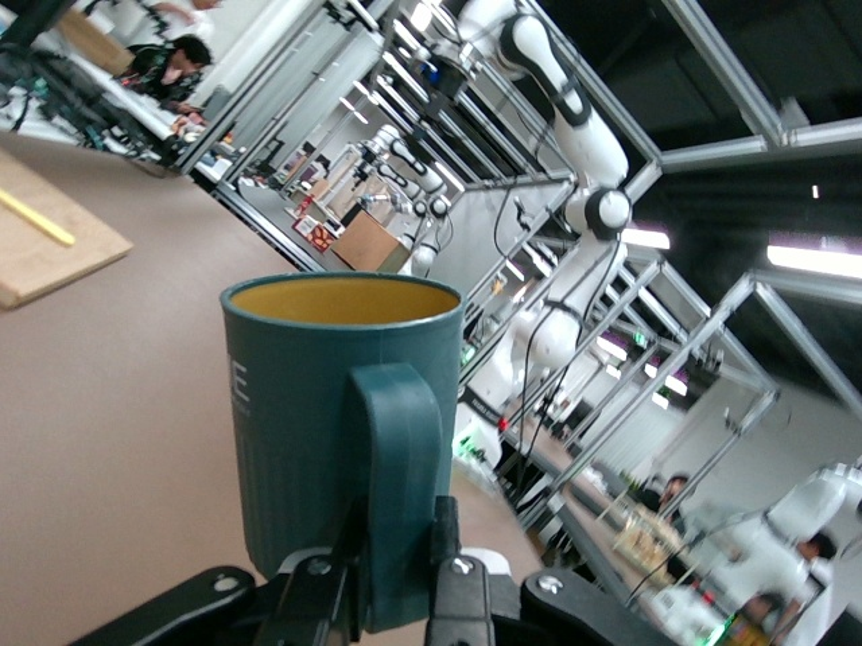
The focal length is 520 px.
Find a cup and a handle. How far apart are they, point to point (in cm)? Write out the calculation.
Cup: pixel (342, 360), depth ≈ 13.0 cm
Handle: pixel (391, 404), depth ≈ 12.3 cm
Difference across the image ≈ 1.6 cm
Depth difference = 13.0 - 12.3 = 0.7 cm
Straight-line distance = √(difference across the image² + depth difference²) = √(1.6² + 0.7²) = 1.7 cm
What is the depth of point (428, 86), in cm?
115.5
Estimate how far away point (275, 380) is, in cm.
13.6
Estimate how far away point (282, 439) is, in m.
0.14
